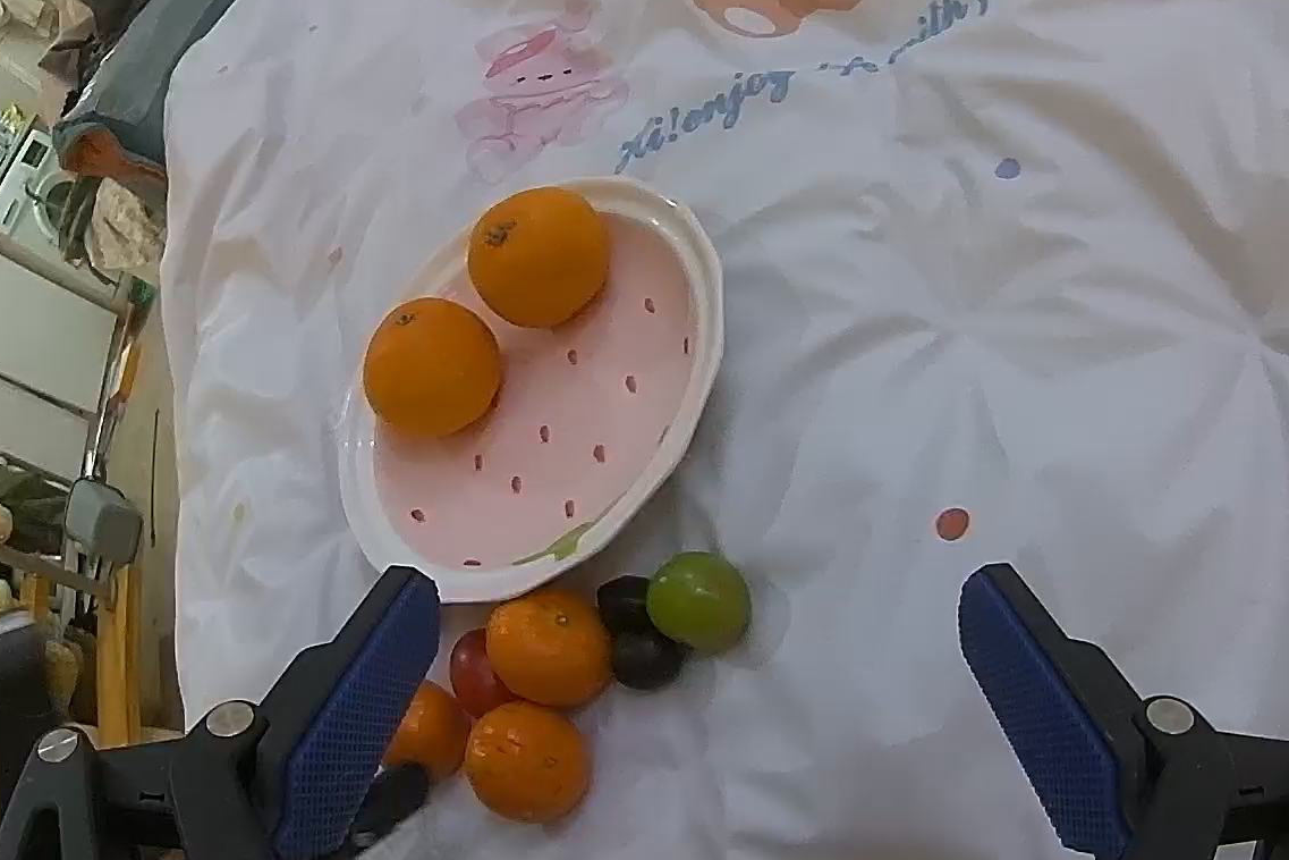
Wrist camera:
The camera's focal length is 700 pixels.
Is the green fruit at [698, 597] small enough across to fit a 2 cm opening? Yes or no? No
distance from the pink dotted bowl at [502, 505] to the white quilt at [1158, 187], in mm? Approximately 281 mm.
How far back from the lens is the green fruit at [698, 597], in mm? 208 mm or so.
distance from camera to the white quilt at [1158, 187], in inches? 7.8 in, roughly.
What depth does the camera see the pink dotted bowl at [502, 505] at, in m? About 0.280 m.
